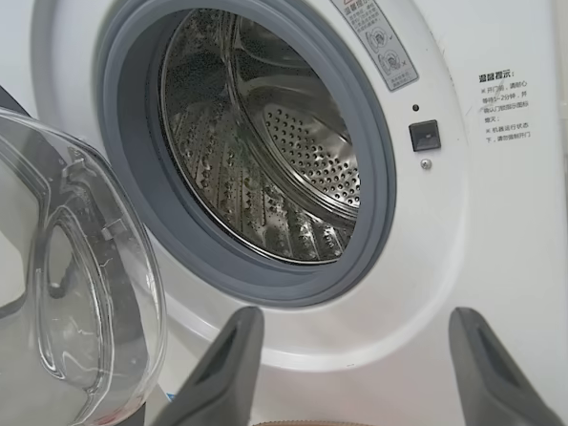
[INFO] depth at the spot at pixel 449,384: 39.9 cm
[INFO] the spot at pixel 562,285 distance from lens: 30.5 cm
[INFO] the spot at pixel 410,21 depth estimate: 30.2 cm
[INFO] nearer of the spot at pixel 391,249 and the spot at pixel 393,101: the spot at pixel 393,101
